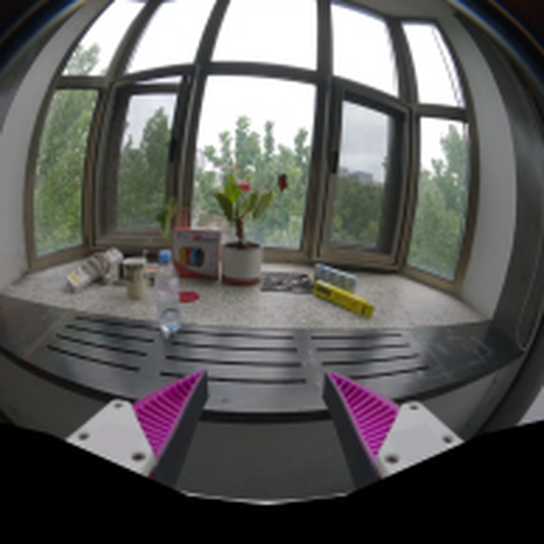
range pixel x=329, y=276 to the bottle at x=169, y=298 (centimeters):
68
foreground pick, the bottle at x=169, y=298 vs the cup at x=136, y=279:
bottle
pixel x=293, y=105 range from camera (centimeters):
114
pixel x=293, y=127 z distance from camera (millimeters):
1190
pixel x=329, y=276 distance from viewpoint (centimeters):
103
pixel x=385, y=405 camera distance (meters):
0.10
